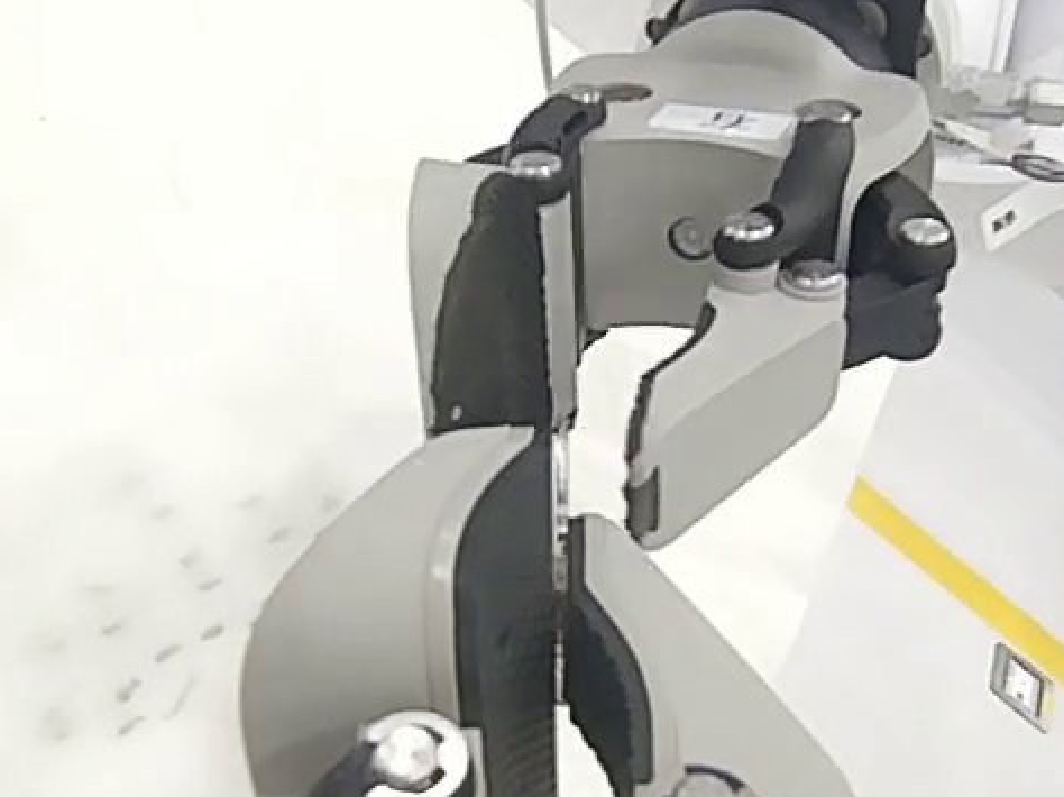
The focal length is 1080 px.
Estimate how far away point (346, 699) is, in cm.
9.5
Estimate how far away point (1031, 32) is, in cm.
26.4
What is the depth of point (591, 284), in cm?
20.5
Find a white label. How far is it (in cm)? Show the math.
Pixel: (679, 113)
Endpoints: (650, 116), (793, 130)
Span in pixels = √((793 - 650)² + (130 - 116)²) = 144 px
Physical span ≈ 2.5 cm
Depth = focal length · physical span / span in pixels = 1080 · 2.5 / 144 = 18.8 cm
